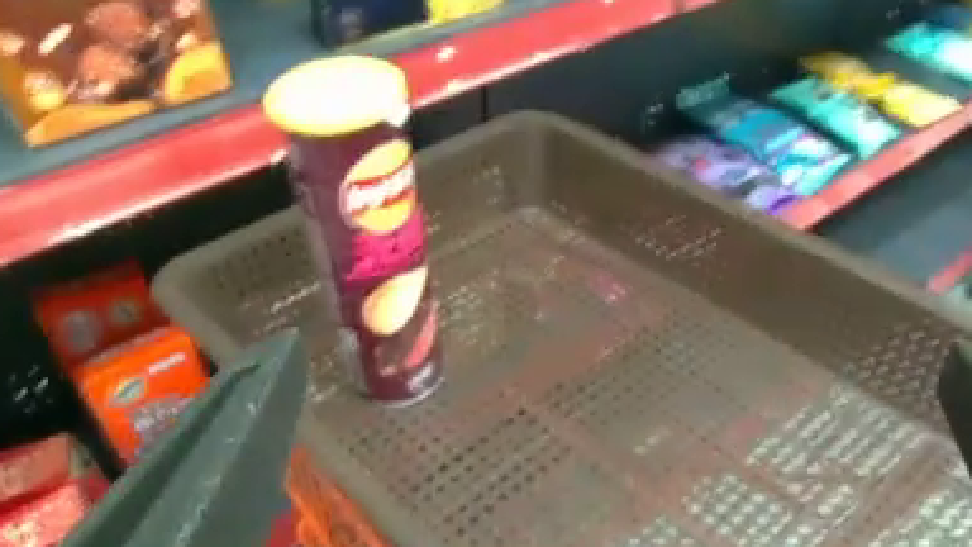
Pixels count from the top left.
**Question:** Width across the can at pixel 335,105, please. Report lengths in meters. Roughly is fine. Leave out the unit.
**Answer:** 0.06

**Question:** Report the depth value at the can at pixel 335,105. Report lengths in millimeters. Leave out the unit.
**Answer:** 386

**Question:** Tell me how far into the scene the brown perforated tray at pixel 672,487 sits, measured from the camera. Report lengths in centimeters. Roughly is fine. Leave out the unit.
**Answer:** 48

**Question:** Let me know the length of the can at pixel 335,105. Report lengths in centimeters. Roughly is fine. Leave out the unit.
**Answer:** 19

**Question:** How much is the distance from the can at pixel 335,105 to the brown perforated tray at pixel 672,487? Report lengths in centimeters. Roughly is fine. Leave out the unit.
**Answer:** 27

